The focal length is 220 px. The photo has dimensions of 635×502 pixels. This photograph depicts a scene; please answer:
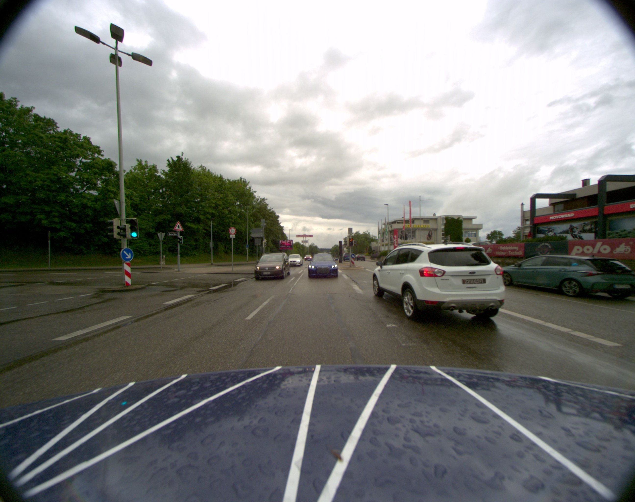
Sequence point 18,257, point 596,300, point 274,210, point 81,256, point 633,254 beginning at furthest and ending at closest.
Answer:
point 274,210 > point 81,256 > point 18,257 > point 633,254 > point 596,300

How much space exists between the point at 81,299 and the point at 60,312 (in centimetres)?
201

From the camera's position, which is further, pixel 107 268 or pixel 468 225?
pixel 468 225

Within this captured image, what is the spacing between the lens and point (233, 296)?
860cm

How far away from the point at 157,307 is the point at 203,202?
30.9 m

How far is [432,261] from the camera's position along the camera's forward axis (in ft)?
14.7

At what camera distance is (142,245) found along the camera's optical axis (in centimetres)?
2845

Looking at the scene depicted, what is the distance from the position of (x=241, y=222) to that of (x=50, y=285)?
100 feet

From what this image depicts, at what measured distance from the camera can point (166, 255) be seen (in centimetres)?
3136

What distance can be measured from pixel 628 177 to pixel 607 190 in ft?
15.9

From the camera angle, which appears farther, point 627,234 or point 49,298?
point 627,234

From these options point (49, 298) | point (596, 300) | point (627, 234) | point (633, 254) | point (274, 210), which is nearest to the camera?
point (596, 300)

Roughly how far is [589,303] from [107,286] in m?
19.6

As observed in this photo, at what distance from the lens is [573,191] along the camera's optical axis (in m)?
30.6

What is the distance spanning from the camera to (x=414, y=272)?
4.71 metres

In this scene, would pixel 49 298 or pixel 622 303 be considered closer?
pixel 622 303

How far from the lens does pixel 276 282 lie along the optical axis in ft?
41.3

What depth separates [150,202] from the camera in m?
29.8

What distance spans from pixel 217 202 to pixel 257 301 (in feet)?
107

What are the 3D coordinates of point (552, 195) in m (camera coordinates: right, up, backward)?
(31.78, 7.83, -30.30)

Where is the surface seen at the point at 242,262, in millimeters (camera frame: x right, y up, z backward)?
(-12863, -1486, -37759)

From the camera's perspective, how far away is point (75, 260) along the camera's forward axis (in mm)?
23492

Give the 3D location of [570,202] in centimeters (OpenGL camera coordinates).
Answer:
(3537, 712, -3129)
